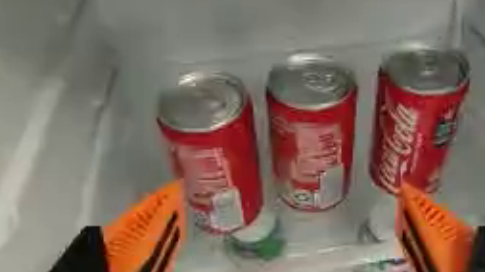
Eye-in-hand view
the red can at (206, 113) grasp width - 5 cm
